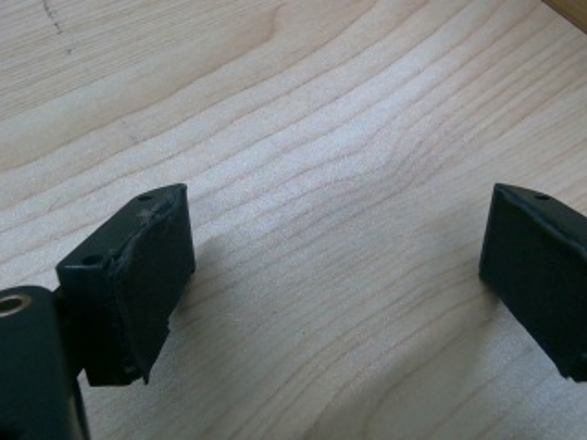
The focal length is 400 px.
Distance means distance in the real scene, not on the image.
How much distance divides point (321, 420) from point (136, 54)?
0.410 ft

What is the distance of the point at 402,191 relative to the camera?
110 mm

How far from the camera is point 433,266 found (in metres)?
0.10

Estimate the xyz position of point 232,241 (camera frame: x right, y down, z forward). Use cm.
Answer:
(-1.6, 0.6, 10.6)

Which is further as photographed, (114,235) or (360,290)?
(360,290)

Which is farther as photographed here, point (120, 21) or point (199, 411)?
point (120, 21)

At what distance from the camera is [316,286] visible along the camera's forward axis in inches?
3.92

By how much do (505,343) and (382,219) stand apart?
4.3 centimetres

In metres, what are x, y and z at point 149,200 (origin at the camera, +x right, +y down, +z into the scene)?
(-0.029, -0.004, 0.080)

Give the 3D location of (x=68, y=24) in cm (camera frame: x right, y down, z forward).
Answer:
(-7.8, -6.8, 14.1)

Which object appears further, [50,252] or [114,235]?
[50,252]

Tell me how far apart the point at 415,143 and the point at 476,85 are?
0.03 metres

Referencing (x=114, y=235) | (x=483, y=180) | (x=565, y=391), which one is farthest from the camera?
(x=483, y=180)

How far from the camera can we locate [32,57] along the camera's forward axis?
135 mm

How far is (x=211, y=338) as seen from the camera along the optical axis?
95mm

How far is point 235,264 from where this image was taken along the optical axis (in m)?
0.10

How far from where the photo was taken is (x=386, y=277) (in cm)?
10.0

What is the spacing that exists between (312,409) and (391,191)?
6.0 cm

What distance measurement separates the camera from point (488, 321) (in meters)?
0.10

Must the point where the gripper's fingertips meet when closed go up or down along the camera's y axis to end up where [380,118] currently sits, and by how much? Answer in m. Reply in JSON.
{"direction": "up", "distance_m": 0.033}

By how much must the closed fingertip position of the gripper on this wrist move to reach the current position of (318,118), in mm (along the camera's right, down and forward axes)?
(-7, -33, 11)

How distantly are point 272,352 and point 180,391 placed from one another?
0.02 m

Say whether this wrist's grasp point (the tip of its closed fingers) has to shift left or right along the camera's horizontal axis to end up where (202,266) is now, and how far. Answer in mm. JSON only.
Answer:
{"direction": "left", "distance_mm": 38}

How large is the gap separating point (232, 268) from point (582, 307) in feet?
0.24

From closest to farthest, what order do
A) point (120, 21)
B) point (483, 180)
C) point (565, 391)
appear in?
point (565, 391) → point (483, 180) → point (120, 21)

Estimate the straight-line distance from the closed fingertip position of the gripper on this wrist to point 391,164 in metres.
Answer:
0.02

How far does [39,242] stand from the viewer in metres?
0.11
